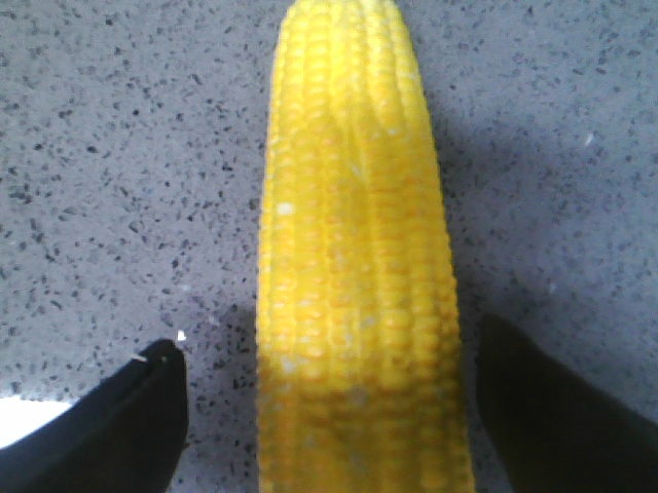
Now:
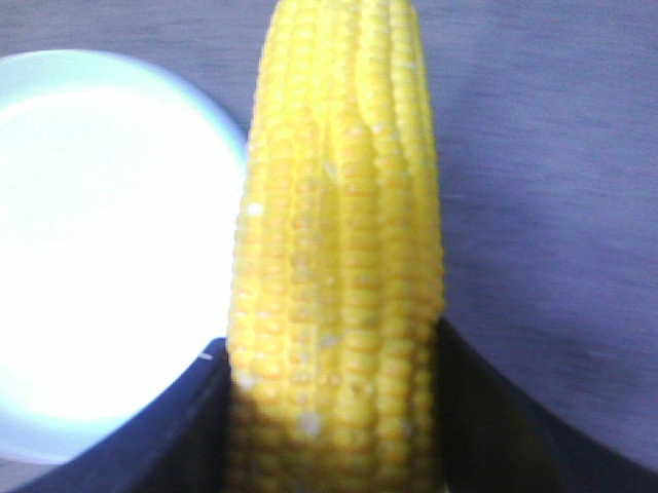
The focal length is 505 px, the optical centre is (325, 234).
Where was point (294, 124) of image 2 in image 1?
moved
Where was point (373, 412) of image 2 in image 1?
moved
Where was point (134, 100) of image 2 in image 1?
out of view
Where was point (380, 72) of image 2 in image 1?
moved
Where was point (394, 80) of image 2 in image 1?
moved
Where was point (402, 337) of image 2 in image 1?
moved
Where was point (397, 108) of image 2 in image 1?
moved
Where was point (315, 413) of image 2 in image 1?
moved
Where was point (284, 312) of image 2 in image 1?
moved
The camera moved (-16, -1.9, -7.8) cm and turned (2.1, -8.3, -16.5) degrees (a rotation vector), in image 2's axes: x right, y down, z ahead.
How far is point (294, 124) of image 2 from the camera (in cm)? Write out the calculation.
In image 1: it moved, so can't triangulate
Estimated depth ≈ 10.6 cm
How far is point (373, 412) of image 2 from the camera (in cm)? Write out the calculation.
In image 1: it moved, so can't triangulate
Estimated depth ≈ 8.9 cm
